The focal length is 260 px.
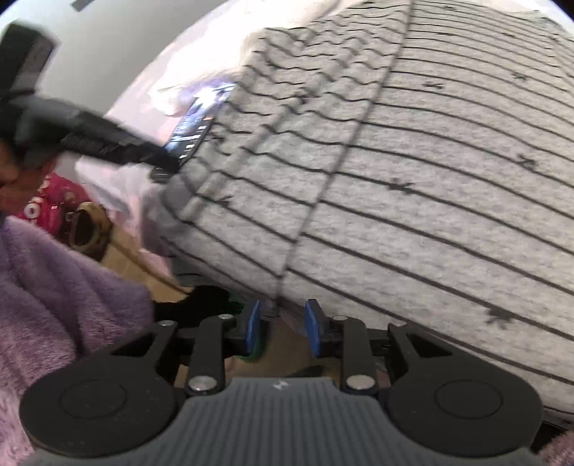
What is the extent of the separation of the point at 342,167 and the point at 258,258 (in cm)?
8.6

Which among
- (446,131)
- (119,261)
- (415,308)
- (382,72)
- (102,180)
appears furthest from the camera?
(119,261)

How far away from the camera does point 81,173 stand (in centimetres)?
50.2

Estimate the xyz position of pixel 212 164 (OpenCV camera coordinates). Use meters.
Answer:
(-0.065, -0.073, 0.240)

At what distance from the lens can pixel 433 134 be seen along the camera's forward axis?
0.162m

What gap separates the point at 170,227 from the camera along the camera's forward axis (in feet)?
0.782

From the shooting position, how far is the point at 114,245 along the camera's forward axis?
49.78 inches

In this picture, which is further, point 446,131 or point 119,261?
point 119,261

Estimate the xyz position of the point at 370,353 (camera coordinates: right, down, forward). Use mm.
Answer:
(25, 32, 70)

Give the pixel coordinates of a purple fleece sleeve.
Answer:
[61, 287]

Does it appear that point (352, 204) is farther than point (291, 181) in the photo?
No

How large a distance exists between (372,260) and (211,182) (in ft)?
0.487

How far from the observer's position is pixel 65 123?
0.127 m

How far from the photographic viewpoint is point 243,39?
281 mm

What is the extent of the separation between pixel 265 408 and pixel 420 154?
0.176 m

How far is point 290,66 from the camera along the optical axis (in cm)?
25.9

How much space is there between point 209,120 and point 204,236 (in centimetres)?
14.6

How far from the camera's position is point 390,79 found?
7.70 inches
